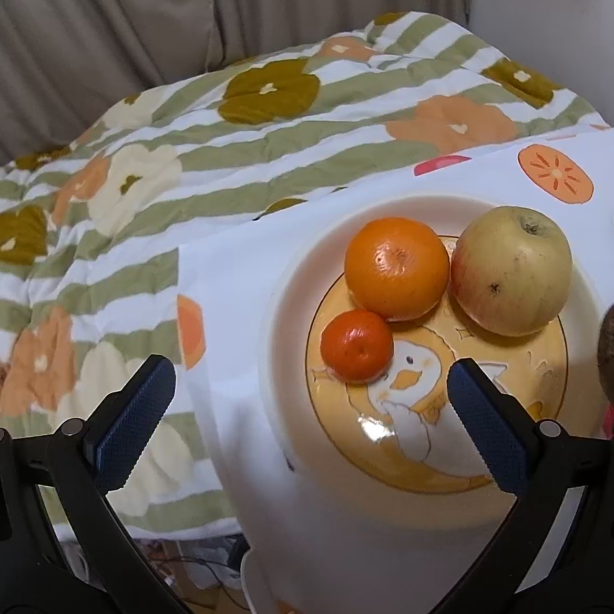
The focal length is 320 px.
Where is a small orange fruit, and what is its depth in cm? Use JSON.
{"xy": [395, 261], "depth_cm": 15.8}
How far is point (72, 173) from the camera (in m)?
0.752
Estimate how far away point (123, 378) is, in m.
0.406
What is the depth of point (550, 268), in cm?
12.4
